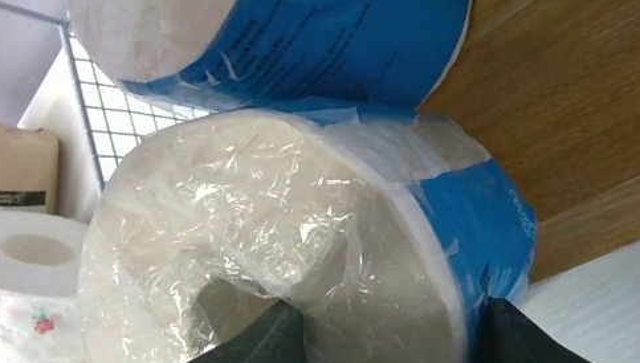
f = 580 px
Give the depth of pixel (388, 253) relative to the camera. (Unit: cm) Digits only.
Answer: 11.6
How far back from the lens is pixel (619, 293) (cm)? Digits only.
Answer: 19.1
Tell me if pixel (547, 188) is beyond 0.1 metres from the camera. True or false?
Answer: true
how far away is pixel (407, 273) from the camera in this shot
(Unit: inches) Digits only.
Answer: 4.5
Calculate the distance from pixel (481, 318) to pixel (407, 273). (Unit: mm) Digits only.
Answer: 23
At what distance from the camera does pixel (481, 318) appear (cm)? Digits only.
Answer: 12.2
